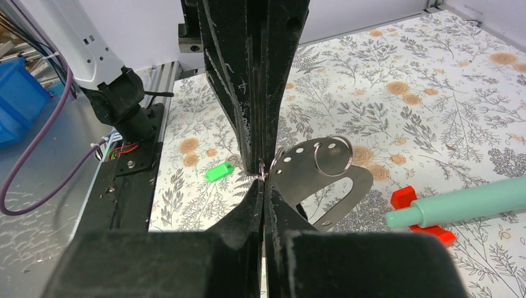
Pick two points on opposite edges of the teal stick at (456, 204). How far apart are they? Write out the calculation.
Physical size: about 3.2 cm
Edge pixels: (454, 191), (460, 220)
Apparent size = sqrt((460 - 454)^2 + (220 - 191)^2) = 30 px
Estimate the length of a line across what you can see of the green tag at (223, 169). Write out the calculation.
Physical size: about 5.0 cm
Edge pixels: (205, 179), (233, 165)
Apparent size = sqrt((233 - 205)^2 + (179 - 165)^2) = 31 px
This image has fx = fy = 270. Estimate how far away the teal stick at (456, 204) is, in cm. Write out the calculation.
Distance from the camera = focal length * physical size / apparent size = 270 * 3.2 / 30 = 28.8 cm
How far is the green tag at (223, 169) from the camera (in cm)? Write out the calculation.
Distance from the camera = focal length * physical size / apparent size = 270 * 5.0 / 31 = 43.5 cm
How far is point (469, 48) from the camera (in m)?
0.534
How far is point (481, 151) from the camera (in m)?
0.373
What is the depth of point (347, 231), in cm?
33.7
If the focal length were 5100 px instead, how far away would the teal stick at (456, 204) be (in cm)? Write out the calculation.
Distance from the camera = focal length * physical size / apparent size = 5100 * 3.2 / 30 = 544.0 cm
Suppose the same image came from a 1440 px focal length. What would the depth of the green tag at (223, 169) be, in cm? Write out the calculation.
Distance from the camera = focal length * physical size / apparent size = 1440 * 5.0 / 31 = 232.3 cm
